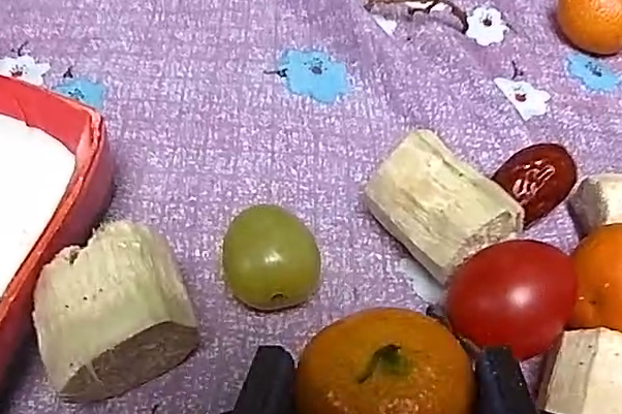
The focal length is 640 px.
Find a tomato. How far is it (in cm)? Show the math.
Location: (515, 289)
Opposite edges: (453, 274), (569, 315)
Size in pixels = √((569 − 453)² + (315 − 274)²) = 123 px
Physical size ≈ 3.0 cm
Depth = focal length × physical size ÷ size in pixels = 640 × 3.0 ÷ 123 = 15.6 cm
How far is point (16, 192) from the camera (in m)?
0.162
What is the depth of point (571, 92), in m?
0.234
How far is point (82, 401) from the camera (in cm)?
12.4
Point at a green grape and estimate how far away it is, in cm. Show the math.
Location: (268, 256)
Opposite edges: (271, 204), (271, 310)
Size in pixels = 310 − 204 = 106 px
Physical size ≈ 2.5 cm
Depth = focal length × physical size ÷ size in pixels = 640 × 2.5 ÷ 106 = 15.1 cm
